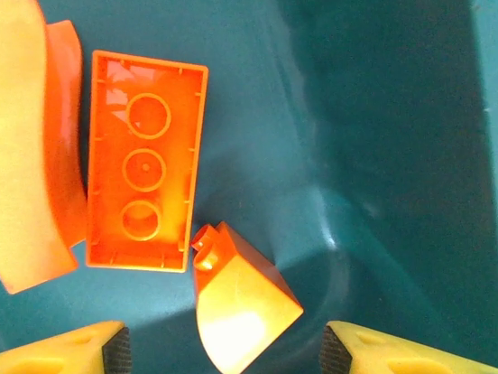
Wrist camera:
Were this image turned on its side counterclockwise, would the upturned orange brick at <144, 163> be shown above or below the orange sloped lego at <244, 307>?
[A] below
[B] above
[A] below
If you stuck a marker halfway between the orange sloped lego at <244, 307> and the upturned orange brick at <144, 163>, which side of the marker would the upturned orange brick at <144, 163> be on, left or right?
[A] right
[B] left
[B] left
